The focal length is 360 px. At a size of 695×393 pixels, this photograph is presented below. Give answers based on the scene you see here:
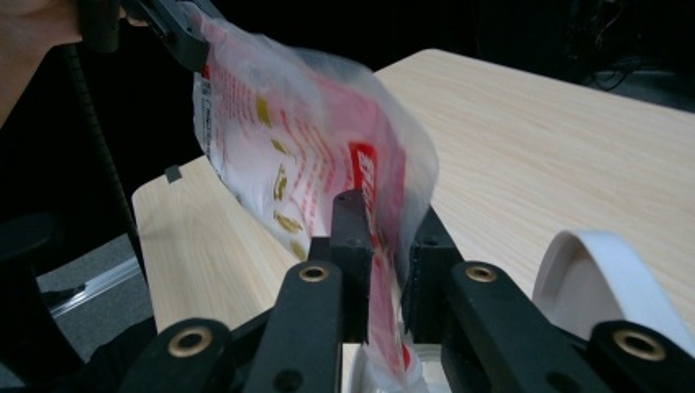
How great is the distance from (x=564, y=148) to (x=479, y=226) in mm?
156

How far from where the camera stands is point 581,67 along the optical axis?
1.495m

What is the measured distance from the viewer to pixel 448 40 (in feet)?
4.874

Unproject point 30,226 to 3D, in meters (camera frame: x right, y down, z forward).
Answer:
(-0.377, 0.037, 0.421)

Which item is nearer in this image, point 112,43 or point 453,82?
point 112,43

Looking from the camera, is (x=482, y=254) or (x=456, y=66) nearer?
(x=482, y=254)

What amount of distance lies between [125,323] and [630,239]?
1287 mm

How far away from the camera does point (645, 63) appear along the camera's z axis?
5.000 ft

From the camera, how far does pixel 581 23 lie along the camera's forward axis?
58.67 inches

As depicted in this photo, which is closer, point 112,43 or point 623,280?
point 623,280

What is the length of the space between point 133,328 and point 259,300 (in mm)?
248

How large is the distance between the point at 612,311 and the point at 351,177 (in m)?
0.082

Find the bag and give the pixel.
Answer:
[312, 164]

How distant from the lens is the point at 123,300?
118.0cm

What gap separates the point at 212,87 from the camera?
0.615 ft

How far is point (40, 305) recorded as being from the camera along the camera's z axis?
0.440m

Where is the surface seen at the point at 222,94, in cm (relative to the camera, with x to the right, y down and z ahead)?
(-6.4, -5.2, 18.1)

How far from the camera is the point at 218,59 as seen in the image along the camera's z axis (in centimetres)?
17.9
